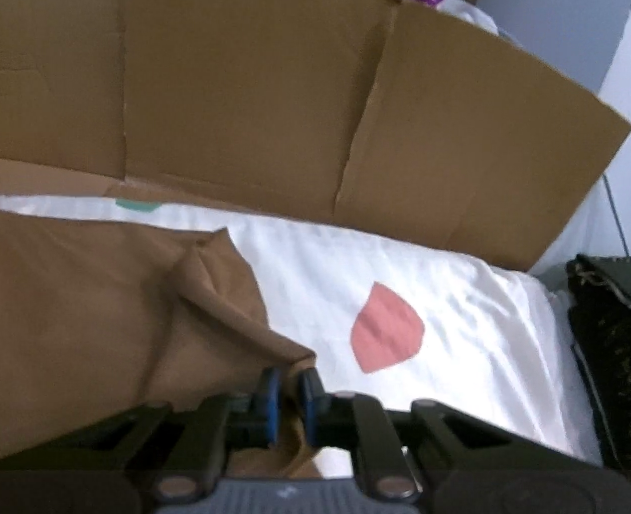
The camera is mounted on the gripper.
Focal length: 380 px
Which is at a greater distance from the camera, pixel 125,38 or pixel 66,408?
Pixel 125,38
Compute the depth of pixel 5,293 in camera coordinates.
6.5 in
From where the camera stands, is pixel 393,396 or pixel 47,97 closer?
Pixel 393,396
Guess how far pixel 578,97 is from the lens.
8.8 in
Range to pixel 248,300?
8.7 in
